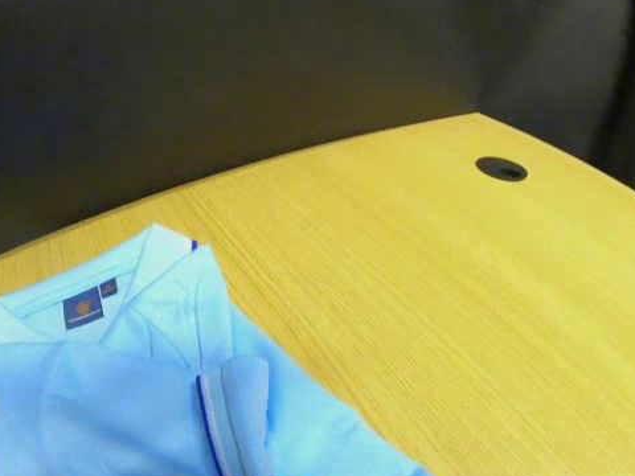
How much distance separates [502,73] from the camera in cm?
45.7

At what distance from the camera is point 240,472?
144mm

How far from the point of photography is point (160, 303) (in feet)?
0.772

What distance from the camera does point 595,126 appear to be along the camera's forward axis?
1.820 feet

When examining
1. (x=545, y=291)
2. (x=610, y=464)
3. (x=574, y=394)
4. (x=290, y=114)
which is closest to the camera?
(x=610, y=464)

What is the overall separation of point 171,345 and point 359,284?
0.124 metres

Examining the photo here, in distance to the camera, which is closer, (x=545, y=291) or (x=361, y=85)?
(x=545, y=291)

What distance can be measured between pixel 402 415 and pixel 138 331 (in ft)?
0.498

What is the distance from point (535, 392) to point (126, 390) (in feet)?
0.708

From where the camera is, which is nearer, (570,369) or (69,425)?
(69,425)

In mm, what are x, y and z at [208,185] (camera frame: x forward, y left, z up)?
(352, 92, 53)

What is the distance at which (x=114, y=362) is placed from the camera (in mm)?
191

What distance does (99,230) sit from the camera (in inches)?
12.04

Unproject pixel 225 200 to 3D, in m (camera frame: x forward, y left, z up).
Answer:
(0.339, 0.074, 0.036)

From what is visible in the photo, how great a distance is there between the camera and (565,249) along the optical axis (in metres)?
0.304

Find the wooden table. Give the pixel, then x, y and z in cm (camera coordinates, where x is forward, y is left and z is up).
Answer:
[545,373], at (20.6, -13.4, -8.1)

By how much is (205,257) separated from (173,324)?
6.5cm

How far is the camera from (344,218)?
32.8cm

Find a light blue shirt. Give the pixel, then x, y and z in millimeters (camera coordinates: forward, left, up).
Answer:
(110,440), at (155, 94, -103)
